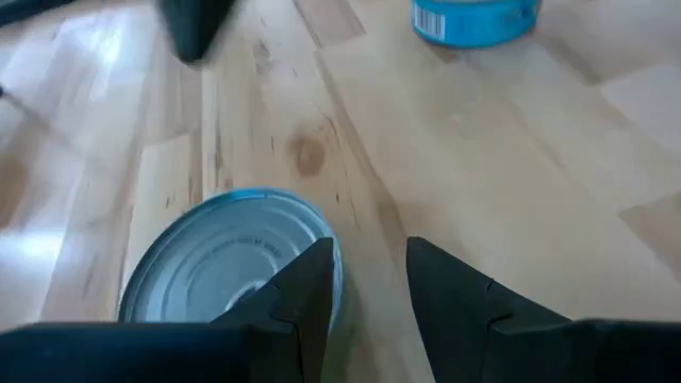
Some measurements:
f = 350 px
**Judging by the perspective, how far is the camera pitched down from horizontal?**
52 deg

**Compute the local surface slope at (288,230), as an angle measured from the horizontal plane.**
9 deg

